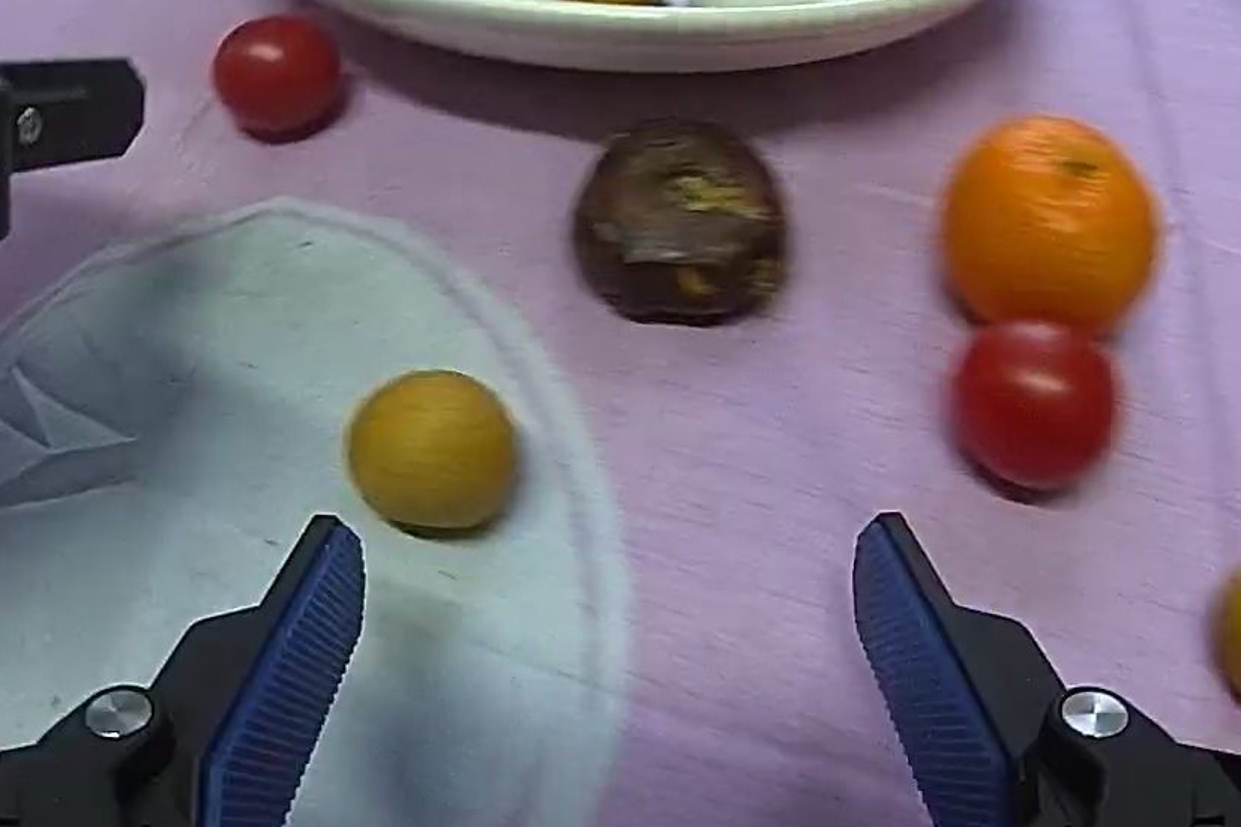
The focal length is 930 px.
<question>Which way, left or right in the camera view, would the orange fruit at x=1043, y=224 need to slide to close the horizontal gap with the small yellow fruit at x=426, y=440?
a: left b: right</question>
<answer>a</answer>
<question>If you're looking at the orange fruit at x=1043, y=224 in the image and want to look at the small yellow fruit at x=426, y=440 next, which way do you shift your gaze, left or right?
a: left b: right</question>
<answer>a</answer>
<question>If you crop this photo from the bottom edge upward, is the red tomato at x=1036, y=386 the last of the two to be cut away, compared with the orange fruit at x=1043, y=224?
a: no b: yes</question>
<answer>a</answer>
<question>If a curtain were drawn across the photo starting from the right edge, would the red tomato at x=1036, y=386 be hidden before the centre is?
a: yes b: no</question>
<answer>a</answer>
